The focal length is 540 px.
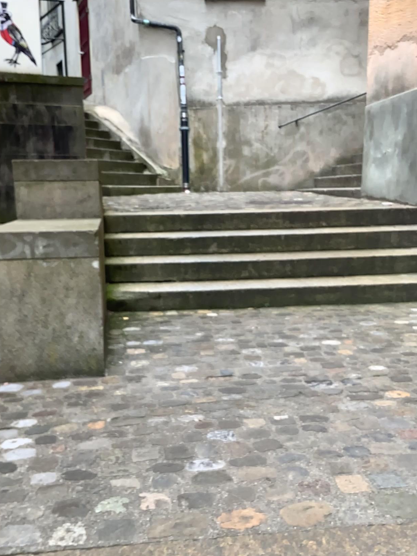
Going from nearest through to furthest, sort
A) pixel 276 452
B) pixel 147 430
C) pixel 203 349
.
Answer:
pixel 276 452 < pixel 147 430 < pixel 203 349

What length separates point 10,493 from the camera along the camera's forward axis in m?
1.50

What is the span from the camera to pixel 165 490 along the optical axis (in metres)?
1.51

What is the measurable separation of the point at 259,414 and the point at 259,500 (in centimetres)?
57

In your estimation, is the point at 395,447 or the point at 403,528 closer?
the point at 403,528

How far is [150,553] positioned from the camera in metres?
1.26

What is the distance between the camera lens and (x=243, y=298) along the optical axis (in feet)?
12.6

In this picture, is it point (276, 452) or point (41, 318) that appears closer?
point (276, 452)

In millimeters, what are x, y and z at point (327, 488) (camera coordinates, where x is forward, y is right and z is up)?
(1521, 331, -587)

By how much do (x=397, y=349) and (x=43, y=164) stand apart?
225 cm

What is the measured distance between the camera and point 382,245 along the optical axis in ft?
14.4

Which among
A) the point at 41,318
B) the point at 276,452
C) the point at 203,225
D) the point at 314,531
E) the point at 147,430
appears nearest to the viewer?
the point at 314,531

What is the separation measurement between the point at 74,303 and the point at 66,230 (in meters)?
0.32

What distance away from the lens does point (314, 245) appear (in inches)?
174

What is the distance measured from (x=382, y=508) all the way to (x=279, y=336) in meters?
1.65

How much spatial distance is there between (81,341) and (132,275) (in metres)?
1.55

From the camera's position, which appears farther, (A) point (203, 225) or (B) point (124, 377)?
(A) point (203, 225)

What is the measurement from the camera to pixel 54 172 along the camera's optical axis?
127 inches

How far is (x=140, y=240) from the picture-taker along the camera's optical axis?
426cm

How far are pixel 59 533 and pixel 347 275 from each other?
3160 mm

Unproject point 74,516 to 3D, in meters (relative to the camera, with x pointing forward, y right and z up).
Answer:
(1.39, -0.35, -0.62)

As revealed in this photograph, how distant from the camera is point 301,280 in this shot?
402 cm

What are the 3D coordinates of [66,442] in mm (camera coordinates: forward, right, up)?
(1789, -471, -547)
